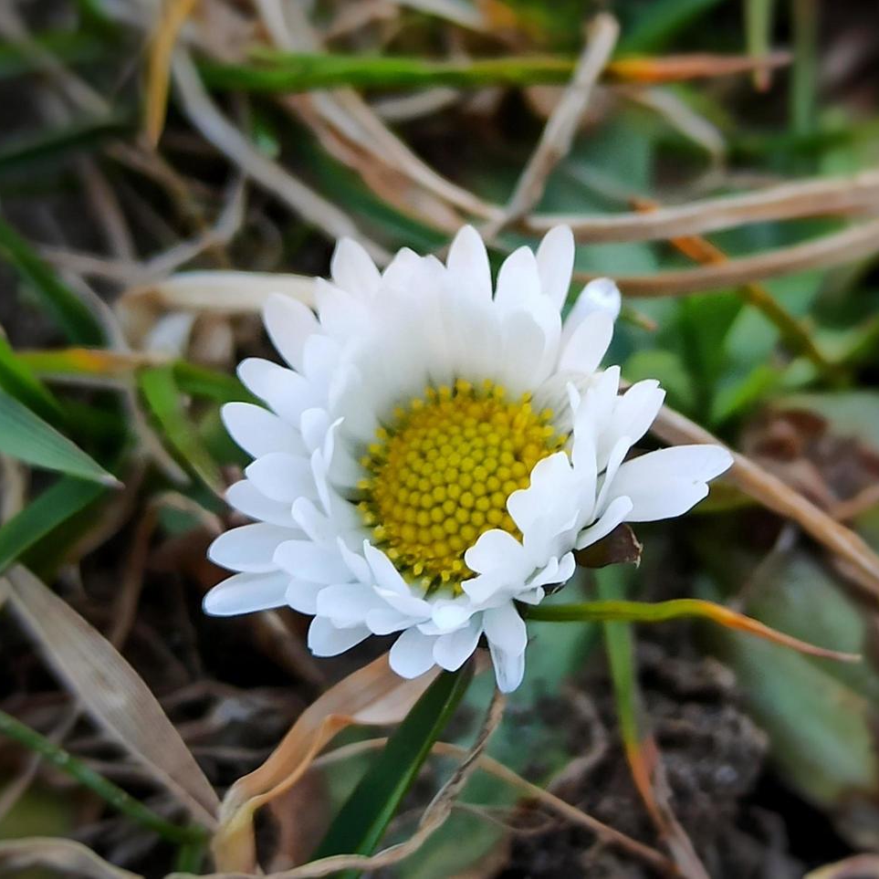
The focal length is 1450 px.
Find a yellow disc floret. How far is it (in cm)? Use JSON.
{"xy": [449, 476], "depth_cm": 5.9}
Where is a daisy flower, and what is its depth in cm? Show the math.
Position in the image: (439, 452)
Opposite edges: (203, 602), (610, 343)
Size in the image = √((610 - 203)² + (602 - 343)²) = 482 px
Physical size ≈ 2.0 cm
Distance from the camera = focal length · physical size / size in the image = 1450 · 2.0 / 482 = 6.0 cm
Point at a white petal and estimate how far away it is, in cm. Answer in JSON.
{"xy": [670, 481], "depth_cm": 5.7}
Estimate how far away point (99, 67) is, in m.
0.08
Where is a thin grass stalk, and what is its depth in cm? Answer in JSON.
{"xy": [85, 775], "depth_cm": 6.1}
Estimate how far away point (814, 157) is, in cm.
8.5
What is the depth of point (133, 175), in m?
0.08
